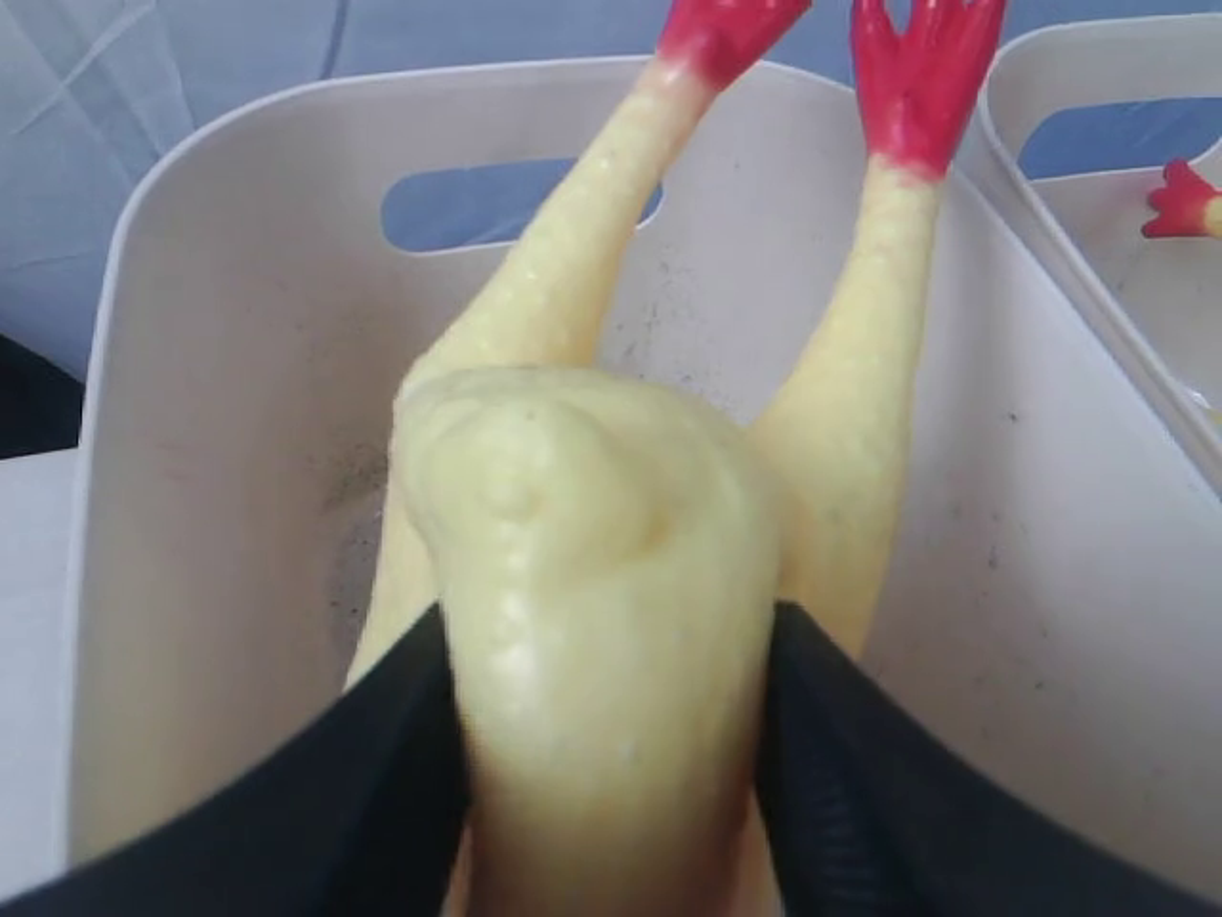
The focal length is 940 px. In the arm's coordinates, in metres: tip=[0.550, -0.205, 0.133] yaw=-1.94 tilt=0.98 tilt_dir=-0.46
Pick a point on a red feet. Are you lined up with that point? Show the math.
Red feet: at (923, 75)
Going straight down, the gripper lands at: (622, 665)
Gap right in the picture ≈ 0.058 m
Gap up in the picture ≈ 0.118 m
Picture right, in the arm's axes = (cos(yaw), sin(yaw)) = (cos(-1.94), sin(-1.94)) = (-0.361, -0.933)
Picture up, in the arm's axes = (-sin(yaw), cos(yaw)) = (0.933, -0.361)
Move = gap right * picture right + gap up * picture up = 0.058 * (-0.361, -0.933) + 0.118 * (0.933, -0.361) = (0.089, -0.097) m
Goal = tip + move = (0.550, -0.205) + (0.089, -0.097) = (0.639, -0.302) m
Distance to move = sqrt(0.089^2 + (-0.097)^2) = 0.132 m
Lined up (within 0.02 m)? 0.132 >= 0.02, so no
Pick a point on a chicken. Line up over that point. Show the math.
Chicken: at (1186, 205)
Going straight down, the gripper lands at: (622, 665)
Gap right in the picture ≈ 0.184 m
Gap up in the picture ≈ 0.177 m
Picture right, in the arm's axes = (cos(yaw), sin(yaw)) = (cos(-1.94), sin(-1.94)) = (-0.361, -0.933)
Picture up, in the arm's axes = (-sin(yaw), cos(yaw)) = (0.933, -0.361)
Move = gap right * picture right + gap up * picture up = 0.184 * (-0.361, -0.933) + 0.177 * (0.933, -0.361) = (0.099, -0.236) m
Goal = tip + move = (0.550, -0.205) + (0.099, -0.236) = (0.649, -0.441) m
Distance to move = sqrt(0.099^2 + (-0.236)^2) = 0.256 m
Already lined up (within 0.02 m)? 0.256 >= 0.02, so no
